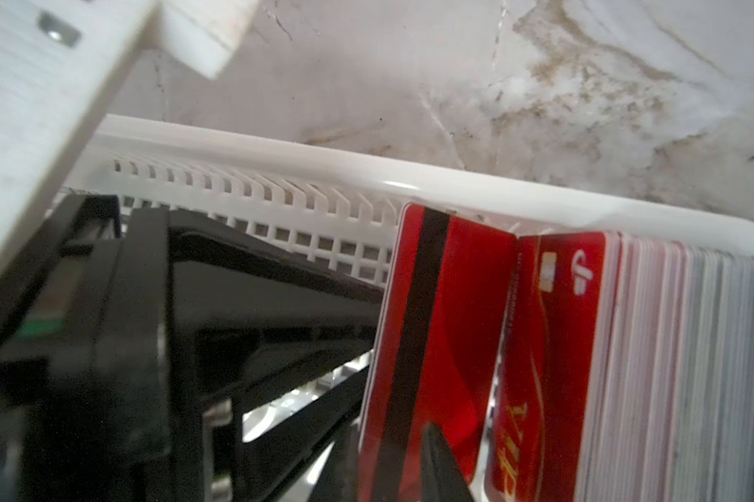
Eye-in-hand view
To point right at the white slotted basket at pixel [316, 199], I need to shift 3.1 cm to the left and 2.8 cm up.
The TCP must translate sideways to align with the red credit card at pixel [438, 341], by 1.2 cm to the right.
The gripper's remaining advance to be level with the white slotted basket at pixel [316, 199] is 8.2 cm.
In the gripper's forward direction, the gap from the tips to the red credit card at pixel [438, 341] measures 1.4 cm.
